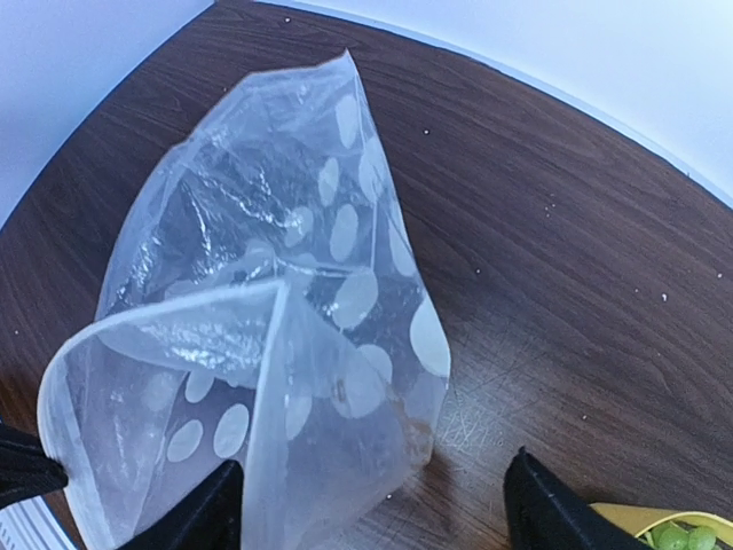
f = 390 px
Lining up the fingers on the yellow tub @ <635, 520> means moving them 139 millimeters right and 93 millimeters down.
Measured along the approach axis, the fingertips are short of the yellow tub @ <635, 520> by 18 millimeters.
